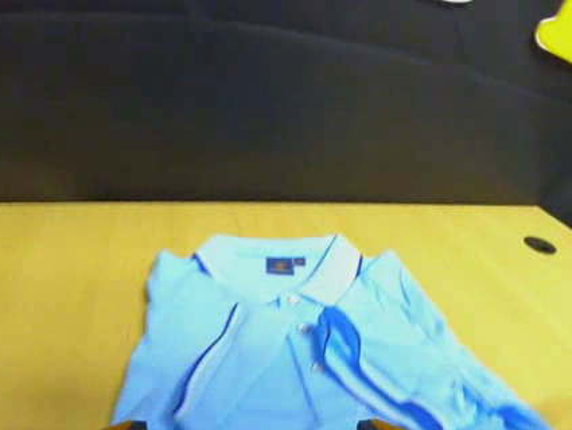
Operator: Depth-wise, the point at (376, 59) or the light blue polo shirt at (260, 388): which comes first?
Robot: light blue polo shirt at (260, 388)
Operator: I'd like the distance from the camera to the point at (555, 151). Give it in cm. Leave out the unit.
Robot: 57.7
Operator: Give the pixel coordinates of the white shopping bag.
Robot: No white shopping bag visible.
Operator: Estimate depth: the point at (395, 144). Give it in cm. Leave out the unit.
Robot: 51.4
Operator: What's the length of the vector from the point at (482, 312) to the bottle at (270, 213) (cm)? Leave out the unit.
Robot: Bottle not visible.
